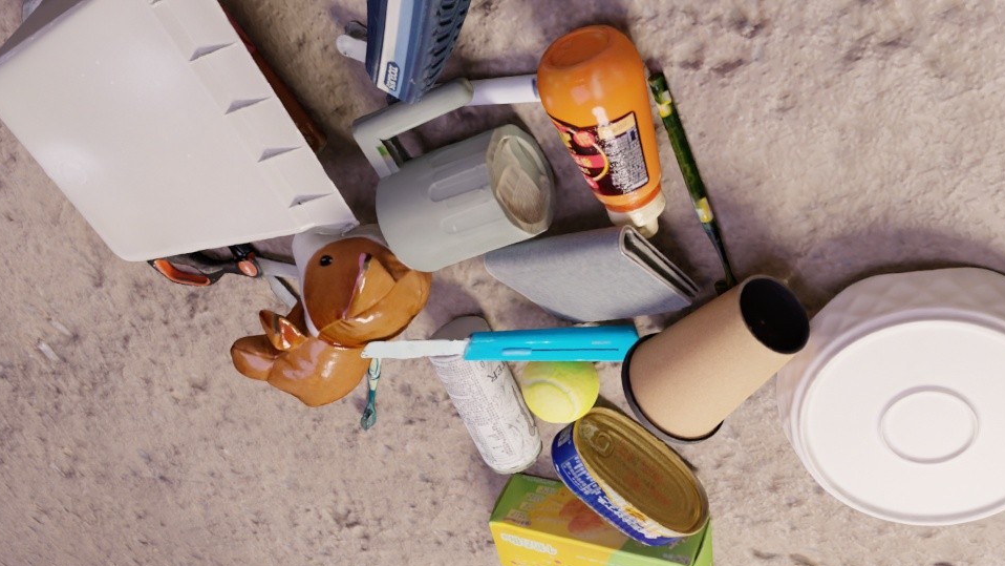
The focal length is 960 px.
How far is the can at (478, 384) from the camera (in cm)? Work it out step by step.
Edges: (448, 321), (523, 471)
Actual span parallel to the image plane ≈ 14.9 cm
Span in the image = √((523 - 448)² + (471 - 321)²) = 168 px
Distance = focal length × actual span / span in the image = 960 × 14.9 / 168 = 85.1 cm
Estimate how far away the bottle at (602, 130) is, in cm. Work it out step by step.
Edges: (560, 37), (657, 231)
Actual span parallel to the image plane ≈ 14.1 cm
Span in the image = √((657 - 560)² + (231 - 37)²) = 217 px
Distance = focal length × actual span / span in the image = 960 × 14.1 / 217 = 62.4 cm
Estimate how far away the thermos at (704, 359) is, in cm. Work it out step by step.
Edges: (641, 423), (783, 284)
Actual span parallel to the image plane ≈ 14.4 cm
Span in the image = √((783 - 641)² + (423 - 284)²) = 199 px
Distance = focal length × actual span / span in the image = 960 × 14.4 / 199 = 69.5 cm
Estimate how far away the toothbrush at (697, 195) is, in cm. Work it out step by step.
Edges: (655, 72), (728, 288)
Actual span parallel to the image plane ≈ 15.6 cm
Span in the image = √((728 - 655)² + (288 - 72)²) = 228 px
Distance = focal length × actual span / span in the image = 960 × 15.6 / 228 = 65.7 cm
